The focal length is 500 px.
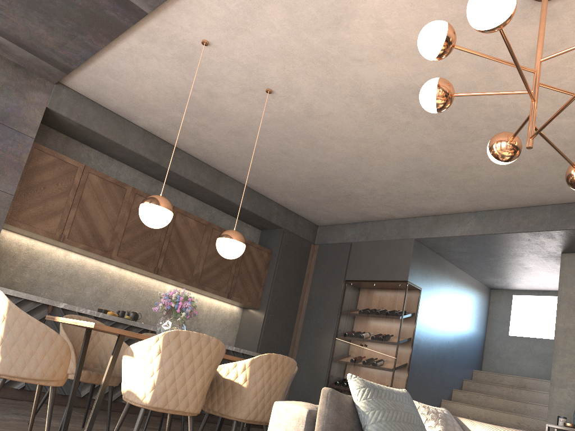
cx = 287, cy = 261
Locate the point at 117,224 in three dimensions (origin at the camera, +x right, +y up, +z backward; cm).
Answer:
(-189, 40, -550)

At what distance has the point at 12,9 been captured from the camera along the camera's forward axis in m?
3.88

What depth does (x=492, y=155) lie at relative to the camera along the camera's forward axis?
2913mm

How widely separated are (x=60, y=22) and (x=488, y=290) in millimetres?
6794

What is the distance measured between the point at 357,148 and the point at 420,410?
2.86 metres

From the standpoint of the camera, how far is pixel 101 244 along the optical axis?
538 cm

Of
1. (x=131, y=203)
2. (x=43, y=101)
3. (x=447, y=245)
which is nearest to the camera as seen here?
(x=43, y=101)

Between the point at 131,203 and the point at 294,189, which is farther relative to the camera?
the point at 294,189

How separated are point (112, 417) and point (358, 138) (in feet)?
11.7

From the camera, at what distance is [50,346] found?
2.73m

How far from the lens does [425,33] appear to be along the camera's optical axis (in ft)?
8.13

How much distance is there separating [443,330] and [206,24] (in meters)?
5.00

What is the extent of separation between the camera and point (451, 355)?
22.9 ft

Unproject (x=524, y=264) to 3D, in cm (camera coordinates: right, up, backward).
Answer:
(307, -4, -641)

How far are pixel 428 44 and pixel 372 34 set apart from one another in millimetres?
1029

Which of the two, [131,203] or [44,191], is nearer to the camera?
[44,191]

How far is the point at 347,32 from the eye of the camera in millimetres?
3418

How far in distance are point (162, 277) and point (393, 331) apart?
2.90 m

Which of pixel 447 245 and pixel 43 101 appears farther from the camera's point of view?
pixel 447 245

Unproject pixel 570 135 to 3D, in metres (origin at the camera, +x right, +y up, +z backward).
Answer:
(2.30, 1.02, -4.02)

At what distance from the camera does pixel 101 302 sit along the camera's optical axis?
18.8 feet

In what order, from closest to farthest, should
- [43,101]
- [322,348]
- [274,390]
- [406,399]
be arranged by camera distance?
1. [406,399]
2. [274,390]
3. [43,101]
4. [322,348]

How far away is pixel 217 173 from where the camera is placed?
20.7 ft
